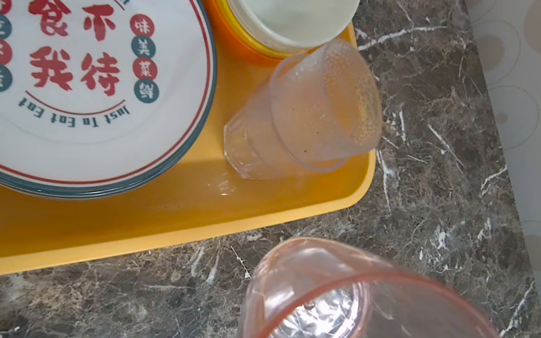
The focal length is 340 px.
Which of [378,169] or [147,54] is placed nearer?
[147,54]

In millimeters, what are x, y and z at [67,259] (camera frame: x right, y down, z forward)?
(-107, 45, 169)

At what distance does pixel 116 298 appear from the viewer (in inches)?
9.50

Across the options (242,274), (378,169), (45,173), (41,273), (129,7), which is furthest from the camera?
(378,169)

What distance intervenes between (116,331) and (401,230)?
0.330 metres

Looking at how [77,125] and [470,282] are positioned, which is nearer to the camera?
[77,125]

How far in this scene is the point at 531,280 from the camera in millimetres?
573

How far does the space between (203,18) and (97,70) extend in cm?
8.9

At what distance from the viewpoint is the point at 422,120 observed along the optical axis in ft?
1.619

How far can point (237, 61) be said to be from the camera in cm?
33.6

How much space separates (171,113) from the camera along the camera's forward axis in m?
0.253

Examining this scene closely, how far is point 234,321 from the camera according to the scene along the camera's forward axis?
0.951 ft

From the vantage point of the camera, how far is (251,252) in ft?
1.023

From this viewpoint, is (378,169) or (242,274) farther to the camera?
(378,169)

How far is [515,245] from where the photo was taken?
56.5cm

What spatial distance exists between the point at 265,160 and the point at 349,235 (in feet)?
0.537

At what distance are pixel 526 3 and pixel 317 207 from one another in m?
0.586

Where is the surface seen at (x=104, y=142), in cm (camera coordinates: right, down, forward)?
(-11.6, -1.7, 22.8)

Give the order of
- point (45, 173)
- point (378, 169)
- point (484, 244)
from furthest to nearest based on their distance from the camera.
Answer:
point (484, 244) > point (378, 169) > point (45, 173)

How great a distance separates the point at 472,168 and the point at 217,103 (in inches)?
16.10

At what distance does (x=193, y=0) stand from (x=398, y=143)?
0.302 metres

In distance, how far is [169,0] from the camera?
26.7 centimetres

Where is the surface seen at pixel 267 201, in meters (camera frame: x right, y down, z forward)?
(-0.005, 0.029, 0.316)
